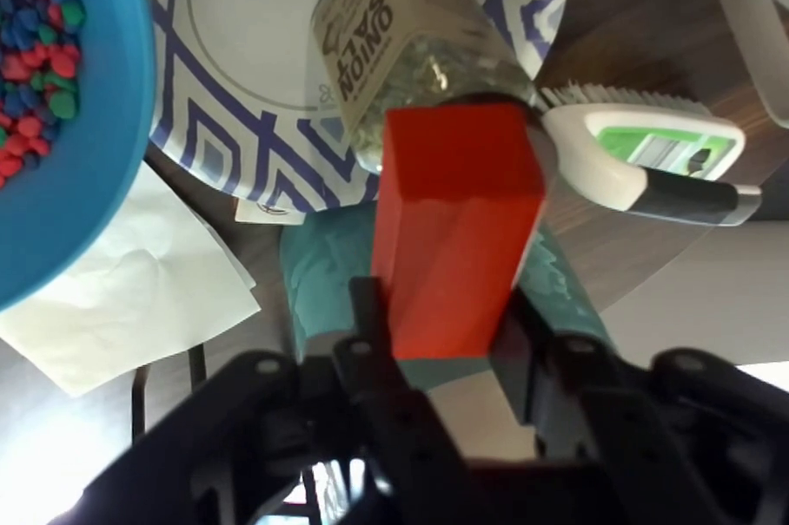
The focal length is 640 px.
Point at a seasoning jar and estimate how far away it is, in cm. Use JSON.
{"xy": [414, 51], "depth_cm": 16.8}
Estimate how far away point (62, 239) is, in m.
0.178
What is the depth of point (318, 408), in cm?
11.9
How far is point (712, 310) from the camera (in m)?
1.297
